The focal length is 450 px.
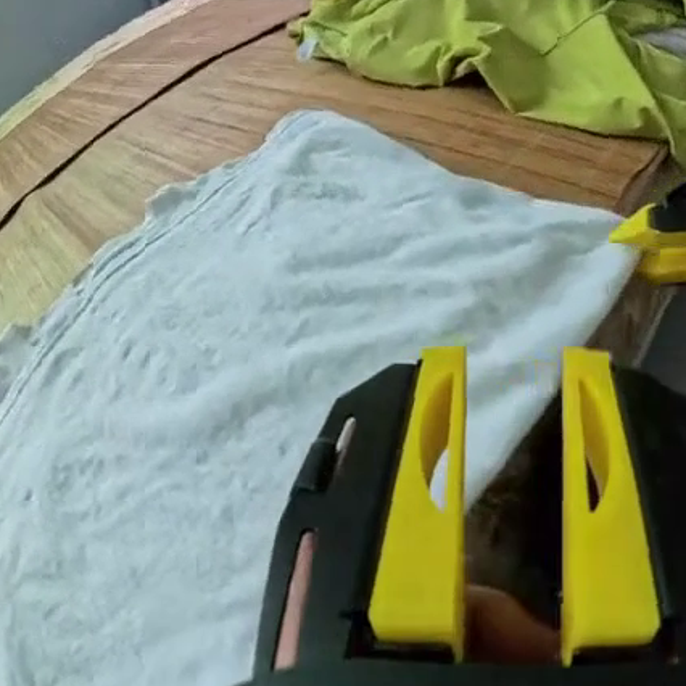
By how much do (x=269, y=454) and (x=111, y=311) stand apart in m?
0.265

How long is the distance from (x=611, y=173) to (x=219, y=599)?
0.494m

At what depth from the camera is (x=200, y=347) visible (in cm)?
37.9

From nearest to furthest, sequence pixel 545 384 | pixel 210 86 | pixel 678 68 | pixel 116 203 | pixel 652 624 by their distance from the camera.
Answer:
pixel 652 624 → pixel 545 384 → pixel 678 68 → pixel 116 203 → pixel 210 86

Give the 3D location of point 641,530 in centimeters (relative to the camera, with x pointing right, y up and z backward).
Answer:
(4.8, -3.3, -6.1)

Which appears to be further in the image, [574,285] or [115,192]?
[115,192]

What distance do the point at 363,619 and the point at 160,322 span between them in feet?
1.297

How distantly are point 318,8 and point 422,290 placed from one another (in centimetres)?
69.6

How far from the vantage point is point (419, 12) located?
578 mm

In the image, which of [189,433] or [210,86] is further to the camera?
[210,86]

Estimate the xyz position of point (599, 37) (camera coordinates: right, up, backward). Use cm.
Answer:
(28.3, 39.2, -42.9)

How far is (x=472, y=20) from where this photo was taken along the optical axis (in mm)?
520

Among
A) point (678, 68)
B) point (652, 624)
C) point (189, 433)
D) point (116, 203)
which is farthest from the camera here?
point (116, 203)

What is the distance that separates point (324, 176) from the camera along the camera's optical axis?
456 millimetres

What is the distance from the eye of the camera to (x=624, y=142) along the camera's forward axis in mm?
404

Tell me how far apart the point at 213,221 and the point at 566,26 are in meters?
0.507

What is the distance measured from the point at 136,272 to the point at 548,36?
577 mm

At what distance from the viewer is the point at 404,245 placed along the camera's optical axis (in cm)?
36.4

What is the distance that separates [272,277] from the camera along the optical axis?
0.391 metres

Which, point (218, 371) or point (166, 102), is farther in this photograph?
point (166, 102)

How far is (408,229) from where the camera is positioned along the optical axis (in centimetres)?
37.5

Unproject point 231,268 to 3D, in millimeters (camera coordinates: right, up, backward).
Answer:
(-105, 67, -423)

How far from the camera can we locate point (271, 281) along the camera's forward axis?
38.9 centimetres
